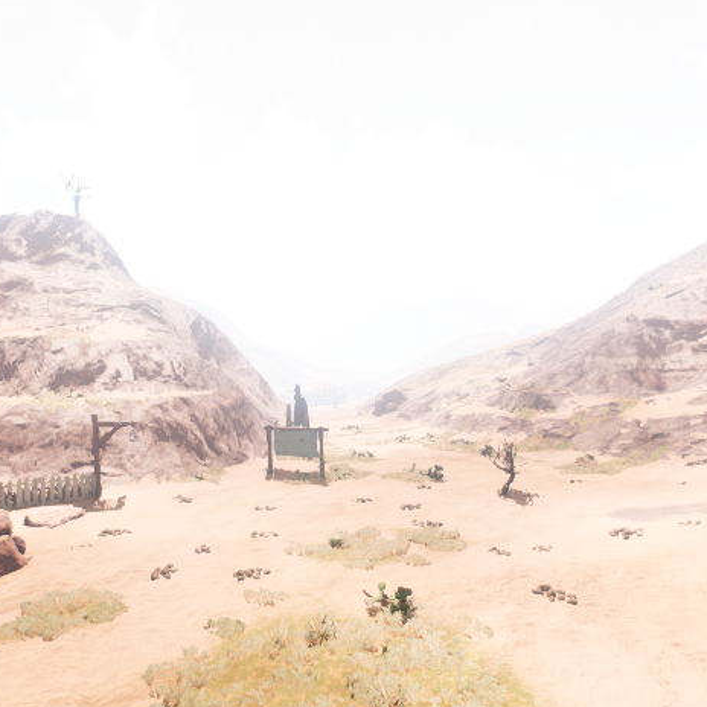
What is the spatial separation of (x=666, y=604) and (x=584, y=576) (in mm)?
1436

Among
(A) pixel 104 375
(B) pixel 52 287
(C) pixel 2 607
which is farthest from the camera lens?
(B) pixel 52 287

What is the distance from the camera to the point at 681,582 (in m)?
9.56

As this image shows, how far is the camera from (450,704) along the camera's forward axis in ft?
19.6

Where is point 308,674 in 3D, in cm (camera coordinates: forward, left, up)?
(641, 64, -445)

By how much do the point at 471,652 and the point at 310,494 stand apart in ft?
36.2

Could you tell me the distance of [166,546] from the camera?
1171 cm

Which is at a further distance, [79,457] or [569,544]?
[79,457]

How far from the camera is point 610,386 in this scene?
3223 cm

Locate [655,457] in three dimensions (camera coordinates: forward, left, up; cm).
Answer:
(2094, -1216, -438)

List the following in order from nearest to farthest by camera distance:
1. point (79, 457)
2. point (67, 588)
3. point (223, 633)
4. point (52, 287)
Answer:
point (223, 633)
point (67, 588)
point (79, 457)
point (52, 287)

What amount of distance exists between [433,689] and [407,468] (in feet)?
54.6

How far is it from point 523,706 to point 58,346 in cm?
2590

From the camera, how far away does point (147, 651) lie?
692cm

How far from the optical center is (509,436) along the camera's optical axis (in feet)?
98.1

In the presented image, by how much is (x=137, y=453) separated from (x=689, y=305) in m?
32.7

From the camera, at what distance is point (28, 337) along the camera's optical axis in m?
24.8

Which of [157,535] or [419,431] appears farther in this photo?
[419,431]

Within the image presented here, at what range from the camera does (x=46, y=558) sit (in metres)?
10.8

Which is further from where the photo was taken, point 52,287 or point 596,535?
point 52,287

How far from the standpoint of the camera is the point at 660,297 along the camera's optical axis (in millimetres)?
34937

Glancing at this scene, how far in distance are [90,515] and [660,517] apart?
16402 mm

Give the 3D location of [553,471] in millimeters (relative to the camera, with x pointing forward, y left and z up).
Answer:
(21237, -8322, -5104)
